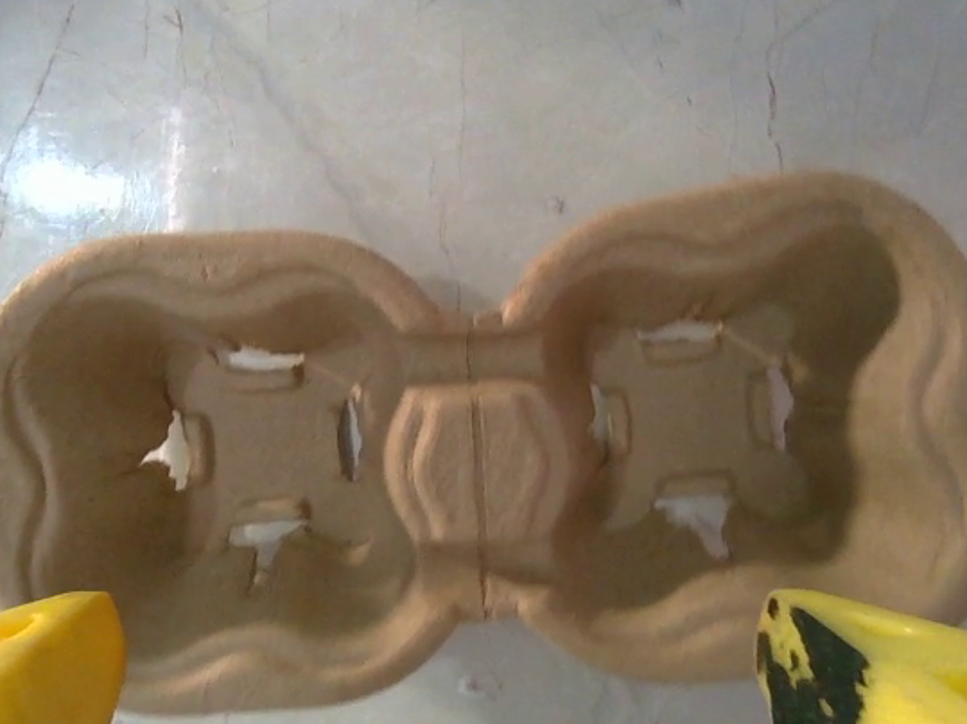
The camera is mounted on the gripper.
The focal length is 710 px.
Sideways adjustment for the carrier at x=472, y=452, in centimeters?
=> right 0.8
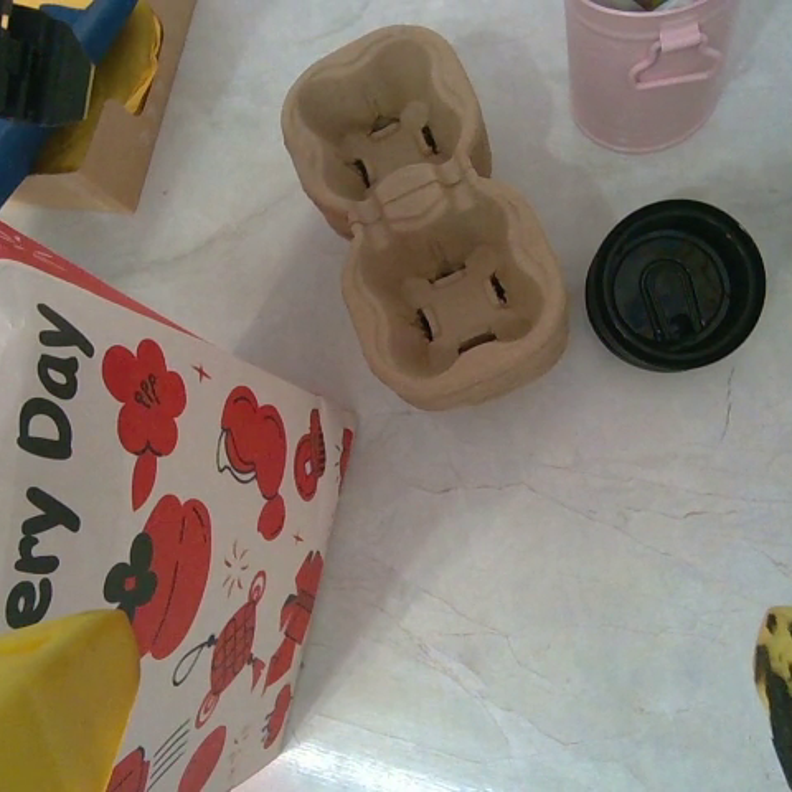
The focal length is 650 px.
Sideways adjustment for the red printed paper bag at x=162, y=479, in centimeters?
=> left 9.4
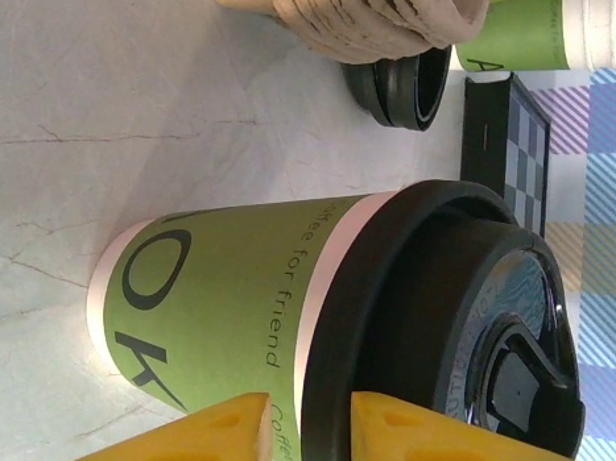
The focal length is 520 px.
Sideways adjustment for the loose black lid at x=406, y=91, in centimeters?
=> right 5.3
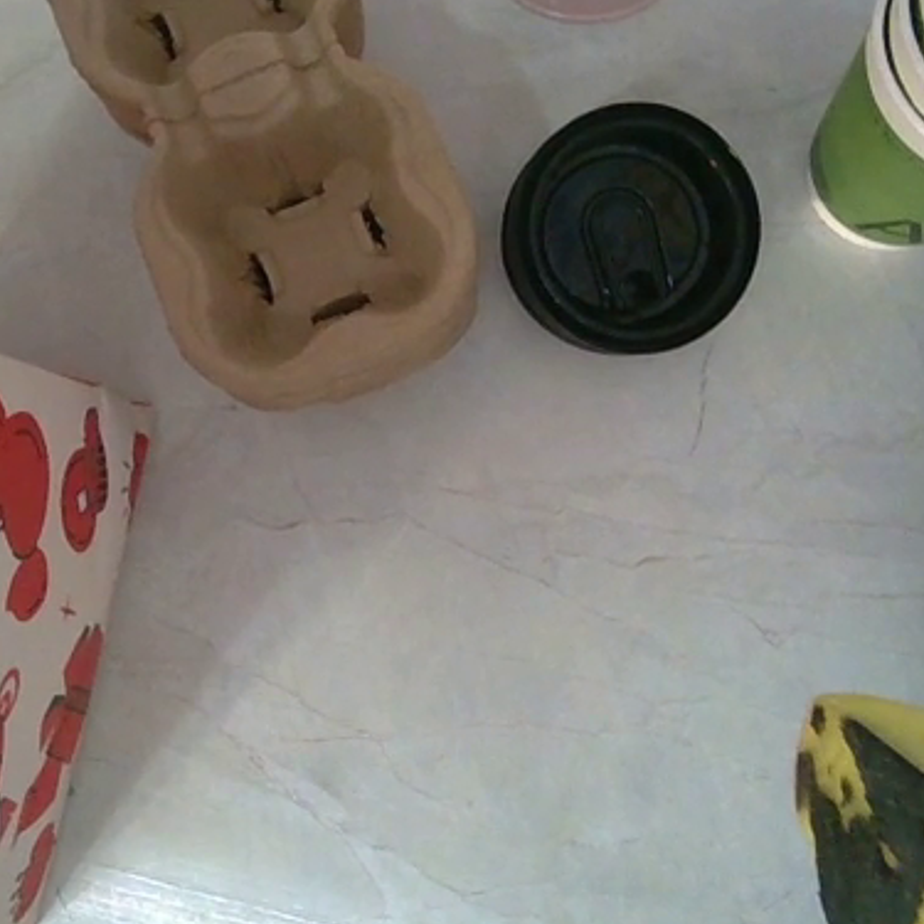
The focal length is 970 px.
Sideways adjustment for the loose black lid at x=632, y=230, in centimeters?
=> right 9.9
